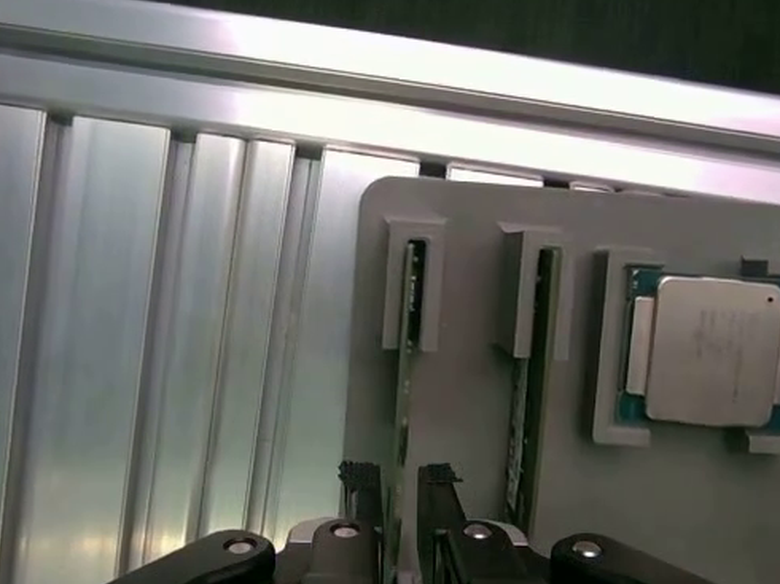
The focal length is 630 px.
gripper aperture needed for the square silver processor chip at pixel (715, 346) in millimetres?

37 millimeters.

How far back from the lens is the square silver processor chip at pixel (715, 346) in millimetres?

181 millimeters.

